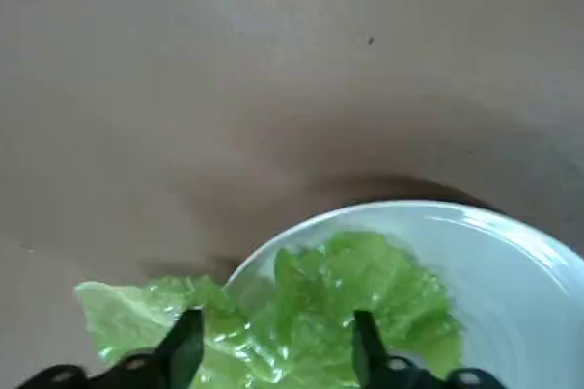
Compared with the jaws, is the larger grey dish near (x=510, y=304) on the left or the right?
right
